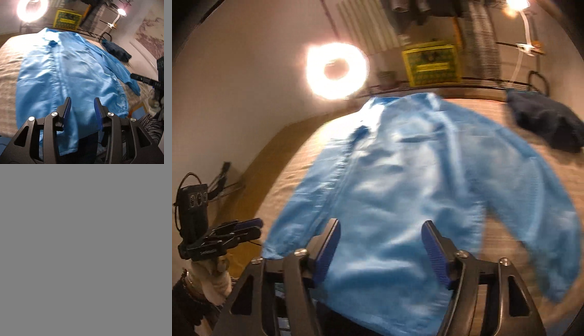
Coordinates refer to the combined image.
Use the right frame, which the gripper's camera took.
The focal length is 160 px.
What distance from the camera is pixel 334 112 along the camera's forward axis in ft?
5.81

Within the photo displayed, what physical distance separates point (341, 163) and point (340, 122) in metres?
0.34

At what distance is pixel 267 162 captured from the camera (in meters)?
1.58

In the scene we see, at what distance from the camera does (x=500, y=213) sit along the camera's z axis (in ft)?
0.60

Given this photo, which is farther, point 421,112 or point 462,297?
point 421,112

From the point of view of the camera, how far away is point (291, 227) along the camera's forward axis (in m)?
0.32

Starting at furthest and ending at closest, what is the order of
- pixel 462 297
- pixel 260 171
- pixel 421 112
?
pixel 260 171 → pixel 421 112 → pixel 462 297

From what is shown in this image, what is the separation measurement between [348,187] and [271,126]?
8.433 feet

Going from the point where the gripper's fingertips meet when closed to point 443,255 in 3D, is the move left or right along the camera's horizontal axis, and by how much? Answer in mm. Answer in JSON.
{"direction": "right", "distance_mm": 32}

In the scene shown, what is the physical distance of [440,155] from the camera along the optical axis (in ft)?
1.01

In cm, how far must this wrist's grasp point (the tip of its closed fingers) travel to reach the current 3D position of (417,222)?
12.2

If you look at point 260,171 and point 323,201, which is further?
point 260,171

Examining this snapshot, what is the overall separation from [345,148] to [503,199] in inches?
15.52

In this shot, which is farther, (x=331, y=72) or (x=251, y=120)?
(x=251, y=120)

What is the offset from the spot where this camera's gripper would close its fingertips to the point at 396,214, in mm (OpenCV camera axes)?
(30, 25, 132)

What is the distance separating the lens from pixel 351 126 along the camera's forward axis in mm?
561

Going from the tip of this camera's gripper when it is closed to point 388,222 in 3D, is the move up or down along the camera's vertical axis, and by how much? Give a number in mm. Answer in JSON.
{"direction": "down", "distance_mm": 38}

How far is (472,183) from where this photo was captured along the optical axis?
0.24 m

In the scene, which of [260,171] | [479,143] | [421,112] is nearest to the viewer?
[479,143]

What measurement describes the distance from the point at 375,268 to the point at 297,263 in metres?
0.17

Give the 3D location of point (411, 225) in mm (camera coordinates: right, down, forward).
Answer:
(51, 74, 234)

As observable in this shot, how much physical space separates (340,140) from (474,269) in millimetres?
488

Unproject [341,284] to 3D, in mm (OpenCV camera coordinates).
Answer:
(-53, 156, 187)

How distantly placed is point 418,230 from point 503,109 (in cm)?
48.7

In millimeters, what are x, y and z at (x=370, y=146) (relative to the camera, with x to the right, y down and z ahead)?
(-20, -80, 402)

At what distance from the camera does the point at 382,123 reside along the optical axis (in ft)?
1.53

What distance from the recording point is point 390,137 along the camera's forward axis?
40.8 centimetres
